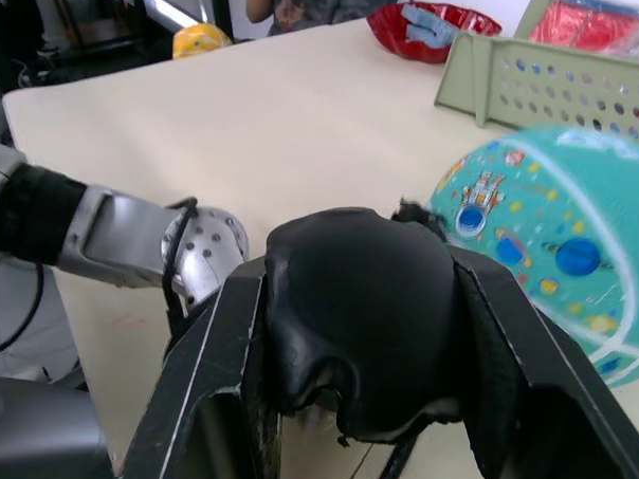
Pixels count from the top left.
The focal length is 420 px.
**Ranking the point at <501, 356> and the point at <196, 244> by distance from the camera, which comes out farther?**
the point at <196, 244>

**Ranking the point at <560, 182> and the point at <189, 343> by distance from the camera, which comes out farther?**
the point at <560, 182>

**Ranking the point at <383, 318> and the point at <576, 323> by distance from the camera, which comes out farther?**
the point at <576, 323>

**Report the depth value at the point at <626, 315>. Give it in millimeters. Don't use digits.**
one hundred ninety-eight millimetres

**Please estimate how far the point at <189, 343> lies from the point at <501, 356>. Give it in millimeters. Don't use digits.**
forty-seven millimetres

